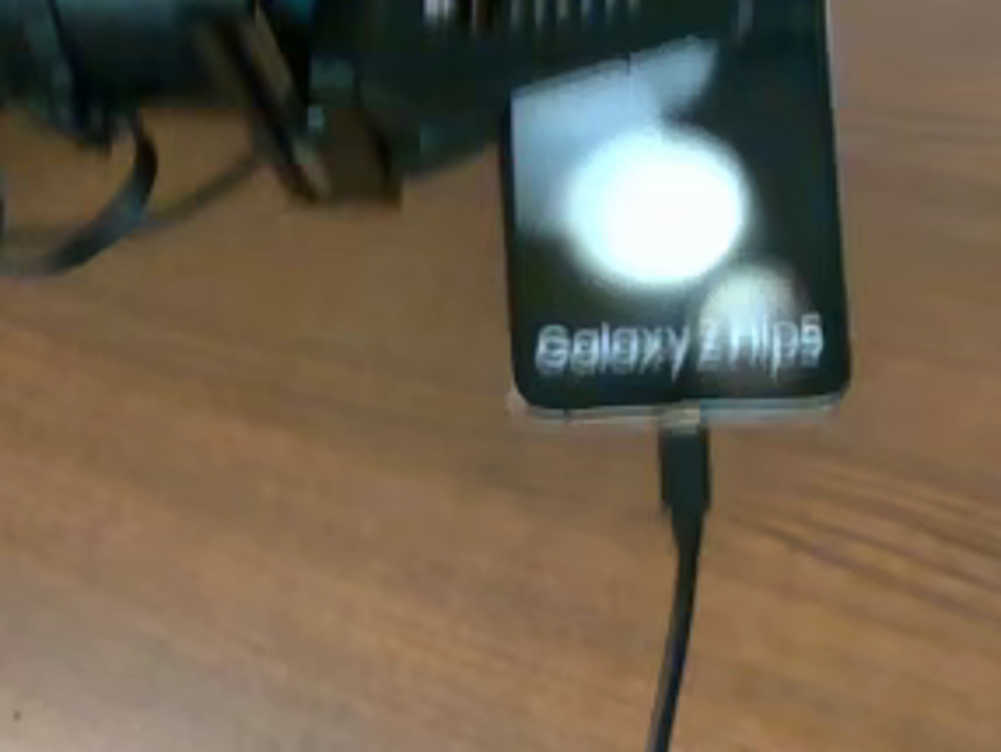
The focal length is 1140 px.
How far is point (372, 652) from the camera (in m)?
0.44
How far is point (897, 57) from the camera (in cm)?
46.8
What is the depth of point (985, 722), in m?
0.36
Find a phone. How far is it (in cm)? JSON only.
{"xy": [670, 148], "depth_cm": 24.8}
